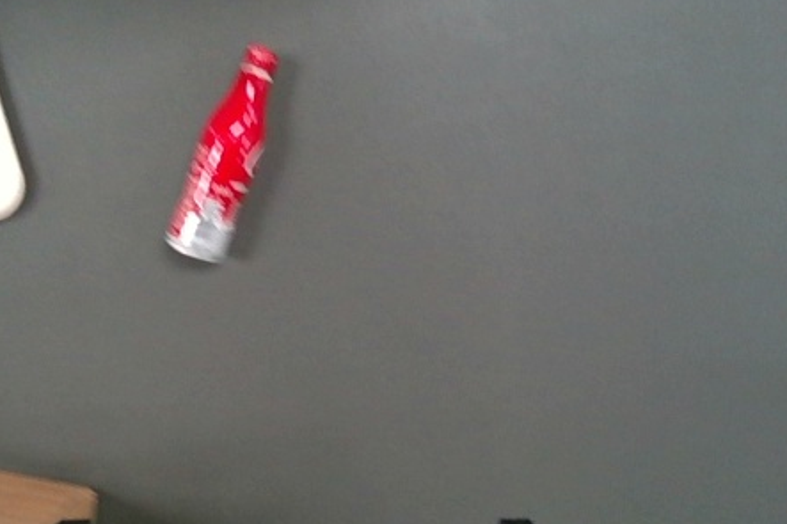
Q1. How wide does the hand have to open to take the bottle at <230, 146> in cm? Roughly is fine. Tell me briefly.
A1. I'd say 5 centimetres.

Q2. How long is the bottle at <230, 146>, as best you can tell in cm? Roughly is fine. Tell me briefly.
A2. close to 19 centimetres

